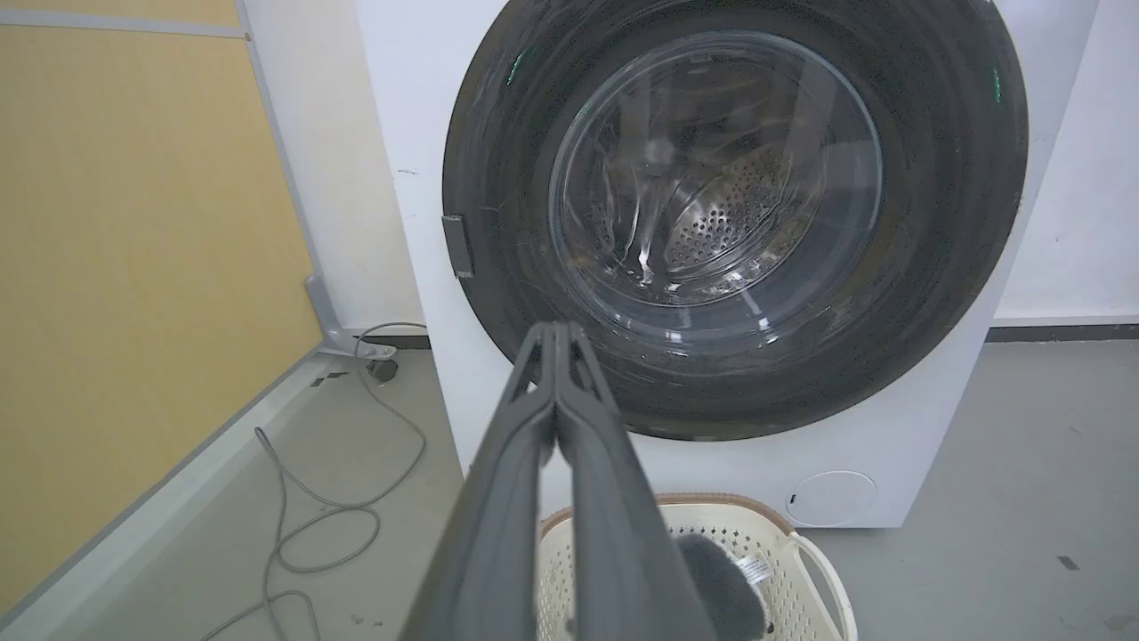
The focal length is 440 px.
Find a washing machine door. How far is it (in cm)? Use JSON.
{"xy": [944, 223], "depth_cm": 35.5}
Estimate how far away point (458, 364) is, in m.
0.529
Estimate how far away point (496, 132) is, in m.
0.375
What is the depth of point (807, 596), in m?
0.423
